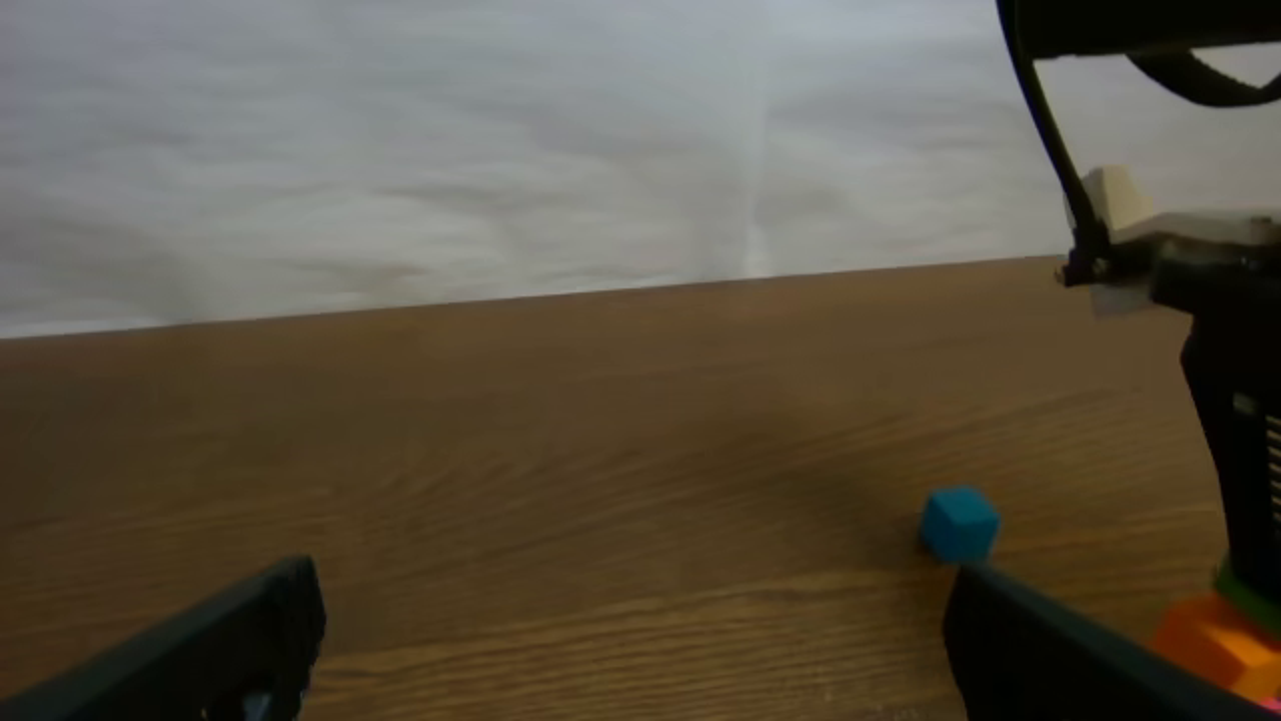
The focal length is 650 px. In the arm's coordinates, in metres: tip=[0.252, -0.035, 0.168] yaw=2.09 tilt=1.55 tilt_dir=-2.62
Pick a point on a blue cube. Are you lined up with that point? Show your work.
Blue cube: at (961, 523)
Going straight down, the gripper lands: below the picture
Error right in the picture ≈ 0.157 m
Error up in the picture ≈ 0.192 m
Picture right, in the arm's axes = (cos(yaw), sin(yaw)) = (cos(2.09), sin(2.09)) = (-0.496, 0.868)
Picture up, in the arm's axes = (-sin(yaw), cos(yaw)) = (-0.868, -0.496)
Move = error right × picture right + error up × picture up = 0.157 × (-0.496, 0.868) + 0.192 × (-0.868, -0.496) = (-0.245, 0.041) m
New position = tip + move = (0.252, -0.035) + (-0.245, 0.041) = (0.007, 0.006) m
Length of the move = √((-0.245)² + 0.041²) = 0.248 m
Lined up (within 0.02 m)? 0.248 ≥ 0.02, so no
